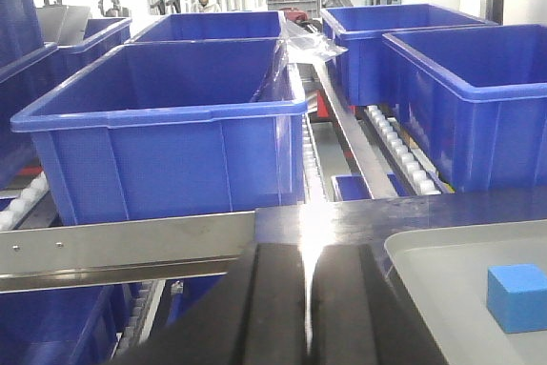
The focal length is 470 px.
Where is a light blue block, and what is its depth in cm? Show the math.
Location: (519, 297)
Edges: (521, 264), (521, 332)
Span in pixels = 332 - 264 = 68 px
True span ≈ 4.2 cm
Depth = focal length · true span / span in pixels = 470 · 4.2 / 68 = 29.0 cm
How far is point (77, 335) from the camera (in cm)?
123.5
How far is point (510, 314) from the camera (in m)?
0.290
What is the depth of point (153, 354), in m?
0.072
